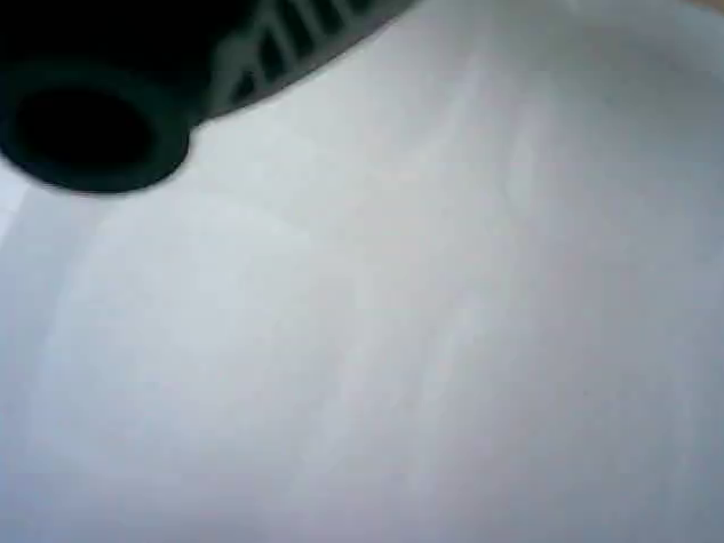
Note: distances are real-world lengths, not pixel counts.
From the spot at pixel [56, 472] to the spot at pixel [117, 458] it is 29 mm.
Measured from the camera, the closer of the spot at pixel [586, 489] and the spot at pixel [569, 164] is the spot at pixel [569, 164].
The estimated depth of the spot at pixel [585, 261] from the camera is 238 mm.
Straight-line distance, the spot at pixel [671, 288] to the spot at pixel [475, 242]: 95 mm.
Measured in 3D, the distance from the spot at pixel [586, 489] to the spot at pixel [585, 261] is 121 mm.
The camera sees the spot at pixel [671, 288] at a depth of 244 mm.
The depth at the spot at pixel [117, 458] is 251 mm.
From the lens, the spot at pixel [475, 242] is about 235 mm away.
